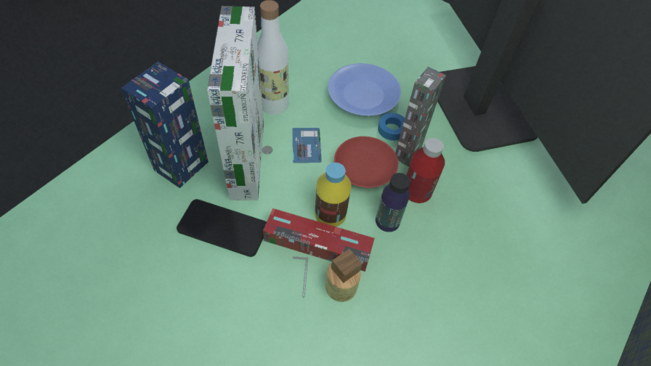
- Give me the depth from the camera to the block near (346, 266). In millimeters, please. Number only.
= 706
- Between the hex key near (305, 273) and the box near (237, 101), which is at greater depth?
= hex key
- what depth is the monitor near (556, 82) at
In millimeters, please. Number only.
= 776
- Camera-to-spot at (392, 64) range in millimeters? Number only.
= 1077
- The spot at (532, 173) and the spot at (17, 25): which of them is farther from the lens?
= spot at (17, 25)
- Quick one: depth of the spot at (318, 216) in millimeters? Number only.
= 824
